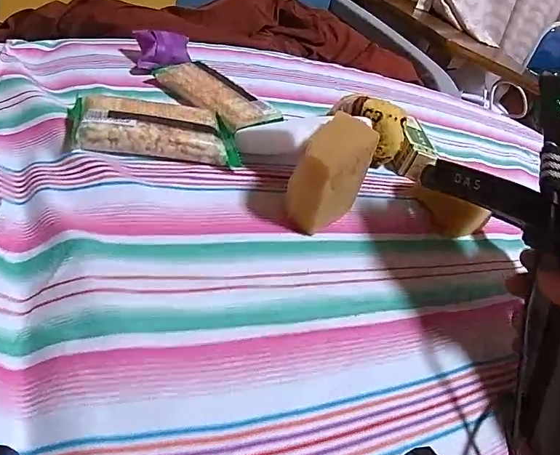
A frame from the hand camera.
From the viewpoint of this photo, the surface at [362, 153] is 27.2 cm away.
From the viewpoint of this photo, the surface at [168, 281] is 20.8 cm away.
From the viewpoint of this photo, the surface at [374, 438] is 18.3 cm away.
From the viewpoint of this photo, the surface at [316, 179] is 25.6 cm away.
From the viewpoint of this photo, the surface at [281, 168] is 31.8 cm away.
